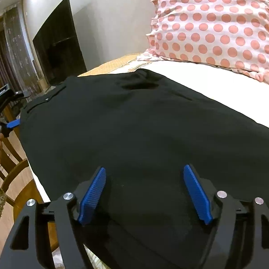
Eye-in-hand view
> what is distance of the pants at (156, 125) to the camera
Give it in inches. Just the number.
6.5
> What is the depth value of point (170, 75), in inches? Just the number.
11.9
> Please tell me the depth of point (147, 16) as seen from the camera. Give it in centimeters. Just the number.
48.6
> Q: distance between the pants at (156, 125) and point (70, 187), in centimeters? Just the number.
12.0
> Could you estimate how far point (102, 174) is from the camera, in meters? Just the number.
0.109
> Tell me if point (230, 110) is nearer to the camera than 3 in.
No.
